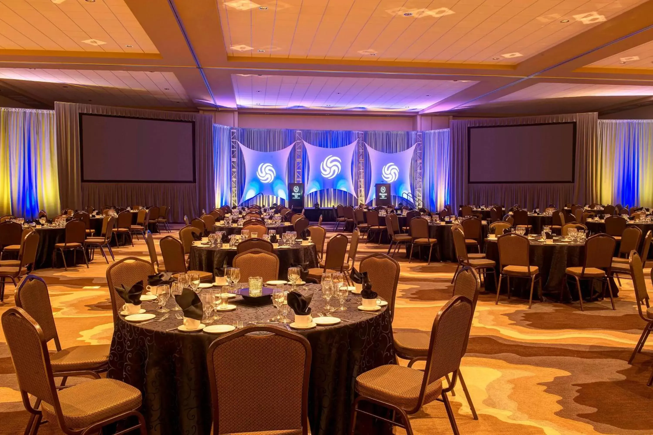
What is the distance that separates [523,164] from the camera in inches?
738

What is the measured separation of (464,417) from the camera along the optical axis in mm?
3709

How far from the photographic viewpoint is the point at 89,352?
354cm

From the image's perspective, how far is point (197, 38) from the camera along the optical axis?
984 centimetres

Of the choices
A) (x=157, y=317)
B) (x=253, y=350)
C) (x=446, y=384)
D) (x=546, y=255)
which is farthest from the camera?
(x=546, y=255)

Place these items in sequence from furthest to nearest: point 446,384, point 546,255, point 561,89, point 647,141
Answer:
point 647,141
point 561,89
point 546,255
point 446,384

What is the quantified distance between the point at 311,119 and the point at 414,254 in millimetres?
10368

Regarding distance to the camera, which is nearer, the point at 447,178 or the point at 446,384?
the point at 446,384

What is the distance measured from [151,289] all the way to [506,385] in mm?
2732

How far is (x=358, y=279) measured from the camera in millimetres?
3807

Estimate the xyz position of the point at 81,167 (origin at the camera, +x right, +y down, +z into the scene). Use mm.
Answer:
(-7258, -1484, 16453)

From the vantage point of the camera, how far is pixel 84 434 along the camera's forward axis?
2.60 meters

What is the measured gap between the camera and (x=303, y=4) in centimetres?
830

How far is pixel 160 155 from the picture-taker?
59.6ft

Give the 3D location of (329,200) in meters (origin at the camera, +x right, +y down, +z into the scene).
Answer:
(0.10, -0.65, 20.97)

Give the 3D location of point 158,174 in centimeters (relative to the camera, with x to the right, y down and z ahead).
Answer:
(-551, -140, 1820)

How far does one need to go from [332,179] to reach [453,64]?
8.58 meters

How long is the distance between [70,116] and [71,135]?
548 millimetres

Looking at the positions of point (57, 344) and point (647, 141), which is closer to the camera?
point (57, 344)

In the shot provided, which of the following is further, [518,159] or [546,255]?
[518,159]

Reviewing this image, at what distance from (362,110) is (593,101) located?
770 centimetres

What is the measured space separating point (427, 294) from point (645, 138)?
576 inches

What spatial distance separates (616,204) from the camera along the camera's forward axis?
17.4m
